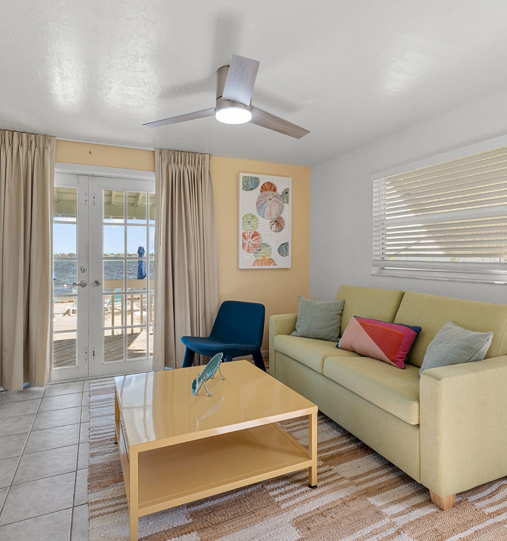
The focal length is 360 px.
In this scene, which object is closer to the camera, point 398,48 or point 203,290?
point 398,48

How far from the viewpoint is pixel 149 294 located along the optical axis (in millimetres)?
3914

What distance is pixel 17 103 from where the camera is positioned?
2684mm

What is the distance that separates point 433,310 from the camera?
101 inches

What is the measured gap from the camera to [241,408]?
186 cm

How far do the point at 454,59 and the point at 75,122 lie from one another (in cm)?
287

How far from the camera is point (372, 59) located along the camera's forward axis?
2084mm

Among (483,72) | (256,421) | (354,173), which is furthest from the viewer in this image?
(354,173)

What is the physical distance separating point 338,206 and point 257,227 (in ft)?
3.19

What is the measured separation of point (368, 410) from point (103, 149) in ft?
11.1

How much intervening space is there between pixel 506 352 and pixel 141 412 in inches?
81.8

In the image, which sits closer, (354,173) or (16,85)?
(16,85)

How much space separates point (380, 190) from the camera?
3484mm

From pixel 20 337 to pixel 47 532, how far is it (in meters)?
2.07

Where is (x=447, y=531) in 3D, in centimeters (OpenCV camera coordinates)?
(87, 116, 159)

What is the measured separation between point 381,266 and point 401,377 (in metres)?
1.54

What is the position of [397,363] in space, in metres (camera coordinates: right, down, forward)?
(0.98, 0.64, 2.42)

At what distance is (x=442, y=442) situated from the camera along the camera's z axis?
169cm

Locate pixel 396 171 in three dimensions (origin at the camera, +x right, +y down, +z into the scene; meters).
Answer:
(1.31, -0.90, 3.26)

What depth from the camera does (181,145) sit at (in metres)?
3.71

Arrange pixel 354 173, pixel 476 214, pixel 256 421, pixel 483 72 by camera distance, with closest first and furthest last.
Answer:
pixel 256 421 → pixel 483 72 → pixel 476 214 → pixel 354 173

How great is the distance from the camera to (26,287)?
129 inches

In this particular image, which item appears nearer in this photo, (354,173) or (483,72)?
(483,72)
